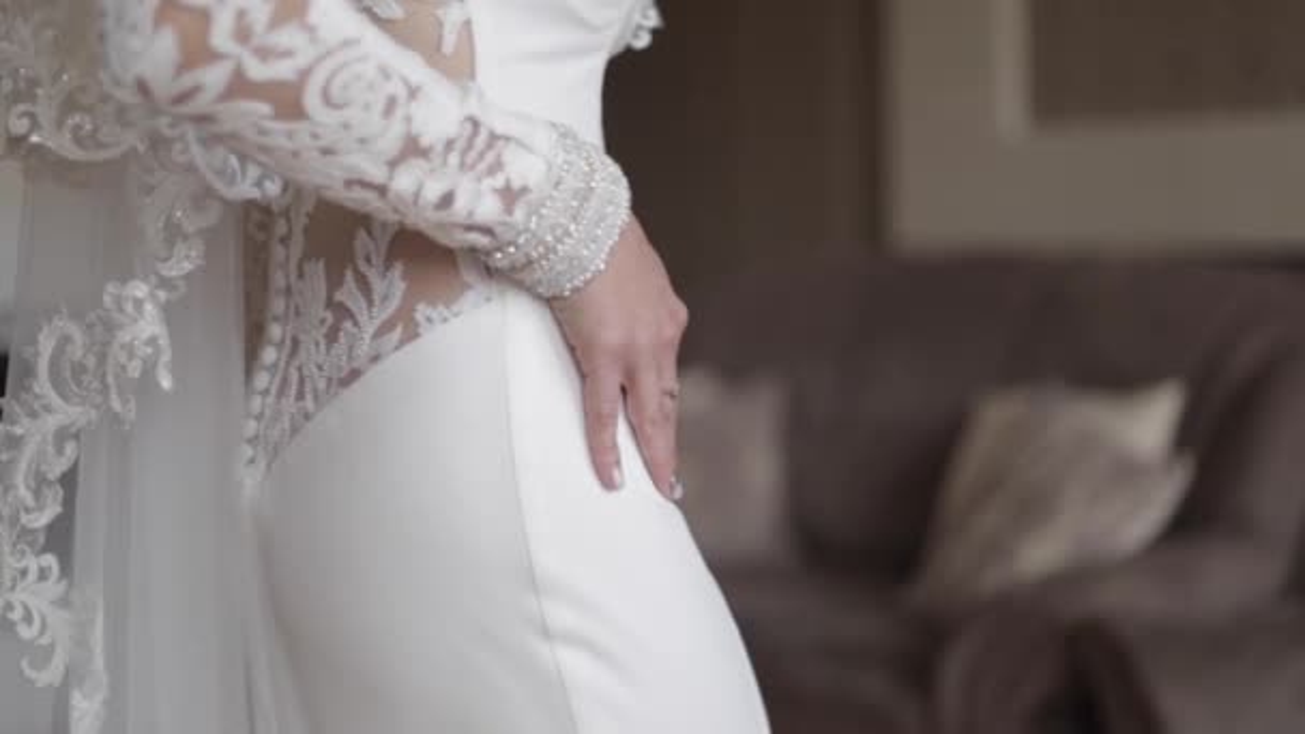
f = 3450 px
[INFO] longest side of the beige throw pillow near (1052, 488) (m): 0.4
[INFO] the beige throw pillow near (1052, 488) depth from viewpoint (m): 4.4
